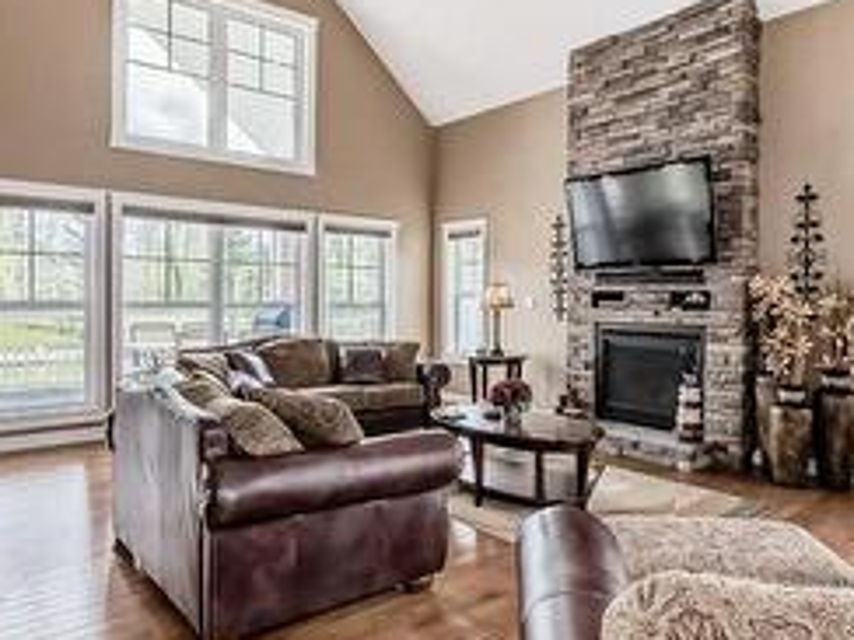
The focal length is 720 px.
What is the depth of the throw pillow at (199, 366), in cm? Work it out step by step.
Edge pixels: (177, 353), (229, 370)
True span ~ 38.5 cm
Span in the image = sqrt((229 - 177)**2 + (370 - 353)**2) = 55 px
Depth = focal length * true span / span in the image = 720 * 38.5 / 55 = 504.0 cm
